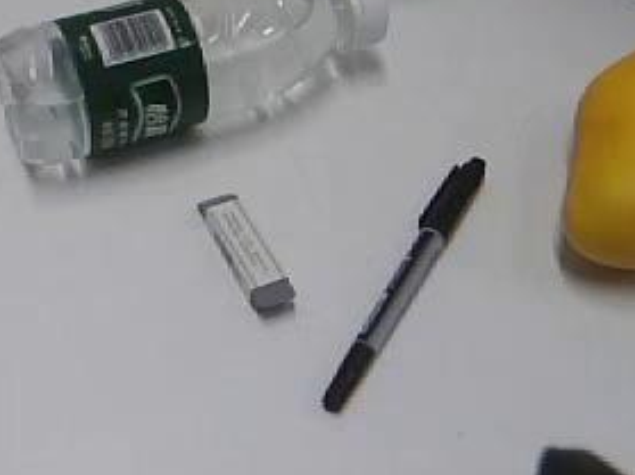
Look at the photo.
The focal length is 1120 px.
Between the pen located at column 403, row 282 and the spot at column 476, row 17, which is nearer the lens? pen located at column 403, row 282
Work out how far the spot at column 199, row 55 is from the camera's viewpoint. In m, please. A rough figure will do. 0.45
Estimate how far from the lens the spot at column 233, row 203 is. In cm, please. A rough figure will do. 45
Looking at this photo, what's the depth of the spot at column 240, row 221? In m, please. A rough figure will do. 0.45
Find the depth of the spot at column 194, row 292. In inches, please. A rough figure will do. 17
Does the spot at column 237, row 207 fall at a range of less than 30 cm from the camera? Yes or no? no
